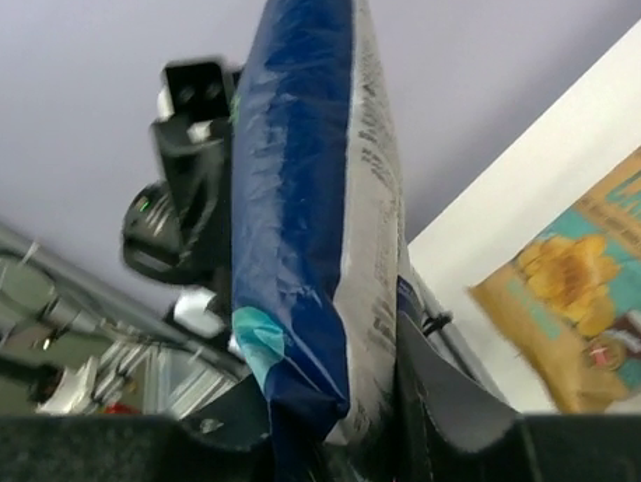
Q1. Can you tell if the spot at (161, 49) is closer to the camera than the tan bag located at (638, 266)?
A1. no

Q2. Which is nearer to the camera, would you say: the spot at (535, 303) or the spot at (470, 261)?
A2. the spot at (535, 303)

Q3. So how far away from us is the spot at (596, 65) in this picture (inches)?
A3. 28.3 inches

